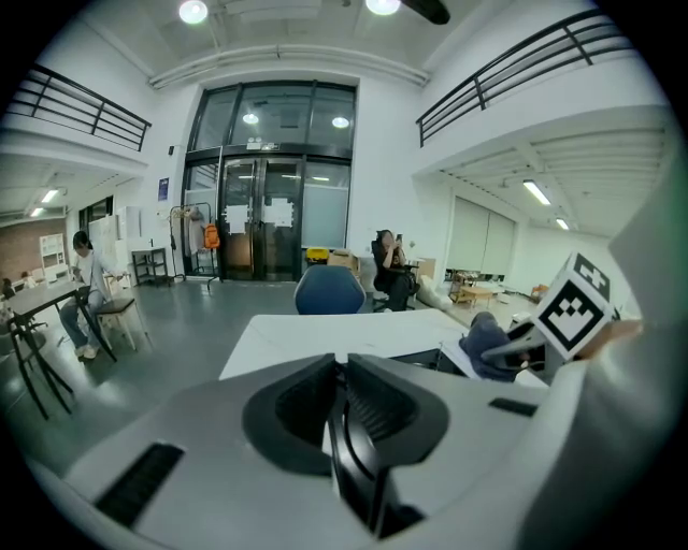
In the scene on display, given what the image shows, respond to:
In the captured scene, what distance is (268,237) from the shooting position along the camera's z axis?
2.910 meters

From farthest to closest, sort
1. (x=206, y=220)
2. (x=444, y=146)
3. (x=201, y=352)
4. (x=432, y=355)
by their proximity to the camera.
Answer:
(x=206, y=220) → (x=444, y=146) → (x=201, y=352) → (x=432, y=355)

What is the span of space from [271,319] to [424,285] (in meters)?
2.919

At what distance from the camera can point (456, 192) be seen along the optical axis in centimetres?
301.2

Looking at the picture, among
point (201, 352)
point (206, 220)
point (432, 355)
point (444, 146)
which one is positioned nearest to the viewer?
point (432, 355)

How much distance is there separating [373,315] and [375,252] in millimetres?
1611

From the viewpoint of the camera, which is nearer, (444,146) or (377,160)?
(444,146)

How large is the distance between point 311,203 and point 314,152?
99.9 centimetres

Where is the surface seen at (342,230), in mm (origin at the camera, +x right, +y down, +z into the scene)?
(26, -871, 3149)

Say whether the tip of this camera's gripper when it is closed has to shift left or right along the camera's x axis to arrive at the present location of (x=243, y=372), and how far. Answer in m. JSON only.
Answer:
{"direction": "left", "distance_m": 0.201}

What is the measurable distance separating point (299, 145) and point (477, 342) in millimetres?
3553

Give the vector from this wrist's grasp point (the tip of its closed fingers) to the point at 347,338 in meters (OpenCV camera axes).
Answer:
(0.010, 0.120, 0.307)

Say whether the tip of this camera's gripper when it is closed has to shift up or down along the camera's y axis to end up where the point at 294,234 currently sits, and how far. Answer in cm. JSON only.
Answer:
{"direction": "up", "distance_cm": 80.9}

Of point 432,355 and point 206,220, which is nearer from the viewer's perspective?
point 432,355

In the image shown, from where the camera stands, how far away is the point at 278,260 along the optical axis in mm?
3054

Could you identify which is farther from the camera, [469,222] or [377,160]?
[469,222]

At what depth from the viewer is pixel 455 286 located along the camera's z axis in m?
3.472

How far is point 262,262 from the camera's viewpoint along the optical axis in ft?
9.852

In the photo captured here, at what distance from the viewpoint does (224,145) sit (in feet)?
7.337

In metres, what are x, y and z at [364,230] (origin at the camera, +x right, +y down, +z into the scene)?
(0.441, -0.813, 2.923)

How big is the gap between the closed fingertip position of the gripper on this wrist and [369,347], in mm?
309

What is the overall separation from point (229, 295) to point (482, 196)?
19.544 feet

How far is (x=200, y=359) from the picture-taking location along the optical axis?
104.6 cm

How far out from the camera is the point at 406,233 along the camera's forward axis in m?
3.060

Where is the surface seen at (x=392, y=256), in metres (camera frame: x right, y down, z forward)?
(0.668, -0.233, 2.029)

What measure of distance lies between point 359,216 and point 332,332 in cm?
272.8

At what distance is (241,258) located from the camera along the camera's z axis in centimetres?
290.3
